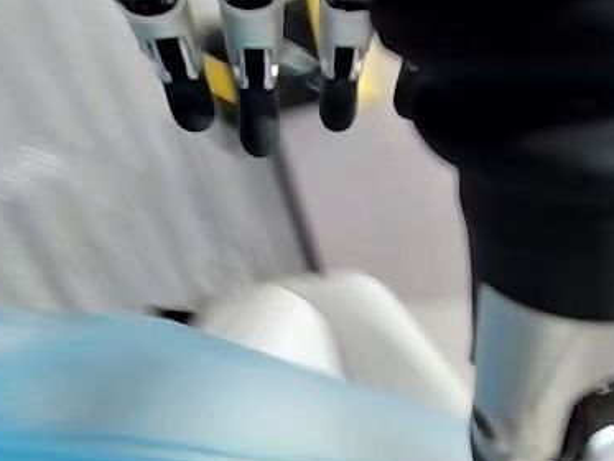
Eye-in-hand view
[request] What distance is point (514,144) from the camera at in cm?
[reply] 5.2 centimetres
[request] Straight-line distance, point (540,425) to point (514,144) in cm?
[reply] 5.0 centimetres
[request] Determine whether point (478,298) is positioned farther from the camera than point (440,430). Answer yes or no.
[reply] No
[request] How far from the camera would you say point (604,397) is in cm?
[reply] 7.3 centimetres
